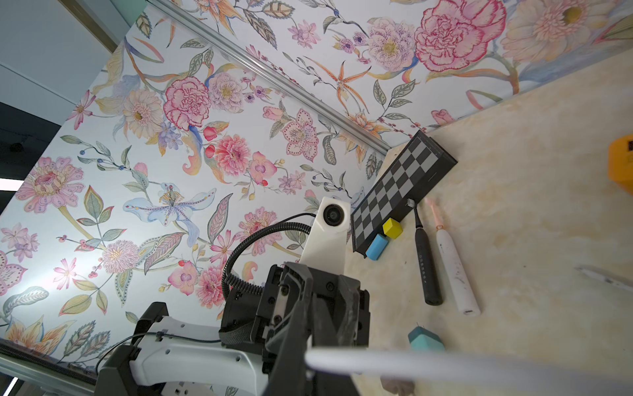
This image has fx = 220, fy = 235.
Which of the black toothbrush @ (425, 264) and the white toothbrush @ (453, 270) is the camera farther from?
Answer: The black toothbrush.
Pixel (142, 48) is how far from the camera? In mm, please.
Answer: 718 millimetres.
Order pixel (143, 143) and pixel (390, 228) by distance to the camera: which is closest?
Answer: Pixel (390, 228).
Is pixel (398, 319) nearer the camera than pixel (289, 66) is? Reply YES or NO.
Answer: YES.
